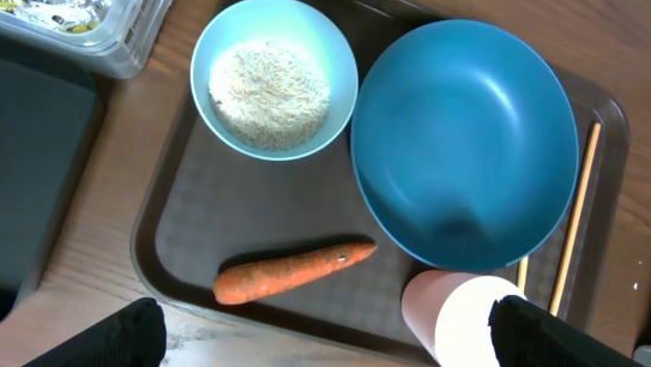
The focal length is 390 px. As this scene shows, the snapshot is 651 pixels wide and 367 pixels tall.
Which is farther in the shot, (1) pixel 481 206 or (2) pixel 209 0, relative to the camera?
(1) pixel 481 206

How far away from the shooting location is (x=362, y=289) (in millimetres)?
331

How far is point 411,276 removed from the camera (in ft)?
1.118

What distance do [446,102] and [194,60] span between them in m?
0.218

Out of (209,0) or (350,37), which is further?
(350,37)

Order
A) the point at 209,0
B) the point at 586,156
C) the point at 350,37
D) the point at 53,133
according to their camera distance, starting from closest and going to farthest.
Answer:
the point at 53,133
the point at 209,0
the point at 350,37
the point at 586,156

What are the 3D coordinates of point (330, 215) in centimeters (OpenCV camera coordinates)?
(0.4, 2.7, 32.7)

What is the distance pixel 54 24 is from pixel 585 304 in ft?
1.573

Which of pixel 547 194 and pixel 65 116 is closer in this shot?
pixel 65 116

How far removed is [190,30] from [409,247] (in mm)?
246

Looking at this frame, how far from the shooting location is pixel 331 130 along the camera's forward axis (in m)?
0.298

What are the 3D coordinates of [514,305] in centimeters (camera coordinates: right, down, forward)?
(4.3, 2.7, 8.7)

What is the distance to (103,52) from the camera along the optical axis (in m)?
0.231

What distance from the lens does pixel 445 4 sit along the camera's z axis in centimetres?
36.2

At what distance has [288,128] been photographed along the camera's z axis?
1.033ft

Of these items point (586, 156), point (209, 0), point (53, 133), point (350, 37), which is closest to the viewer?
point (53, 133)

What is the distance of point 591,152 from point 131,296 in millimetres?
436

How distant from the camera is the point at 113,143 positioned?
298 mm

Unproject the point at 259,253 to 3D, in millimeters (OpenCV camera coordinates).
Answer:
(-53, 56, 314)

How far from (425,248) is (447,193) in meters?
0.064

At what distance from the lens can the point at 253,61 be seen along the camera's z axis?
30.9 cm

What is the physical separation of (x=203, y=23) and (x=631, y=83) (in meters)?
0.431

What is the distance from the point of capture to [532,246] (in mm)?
307
